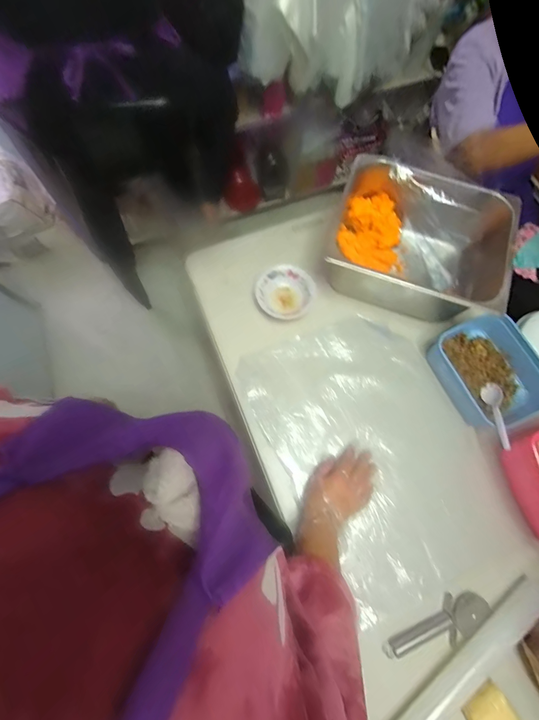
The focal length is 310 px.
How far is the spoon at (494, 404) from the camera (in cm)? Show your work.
Edges: (483, 386), (510, 449)
Real size across the line of sight ≈ 12.1 cm
Size in the image = √((510 − 483)² + (449 − 386)²) = 69 px
Depth = focal length × real size ÷ size in the image = 310 × 12.1 ÷ 69 = 54.4 cm
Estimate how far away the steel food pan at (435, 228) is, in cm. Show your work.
Edges: (333, 220), (511, 274)
Real size across the line of sight ≈ 37.6 cm
Size in the image = √((511 − 333)² + (274 − 220)²) = 186 px
Depth = focal length × real size ÷ size in the image = 310 × 37.6 ÷ 186 = 62.7 cm
